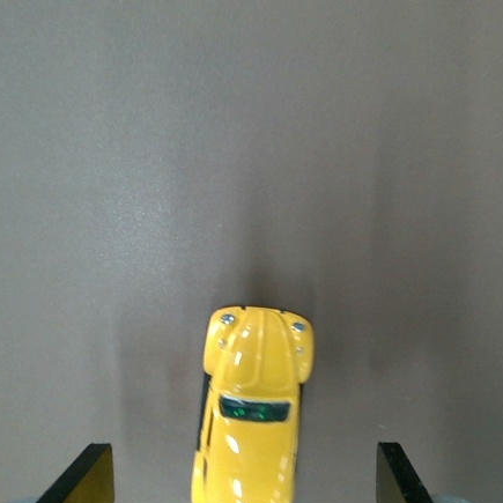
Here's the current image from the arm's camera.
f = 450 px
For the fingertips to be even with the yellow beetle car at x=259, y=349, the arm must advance 2.1 cm.
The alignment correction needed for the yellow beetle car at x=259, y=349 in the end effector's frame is 0.4 cm to the right and 3.3 cm up.
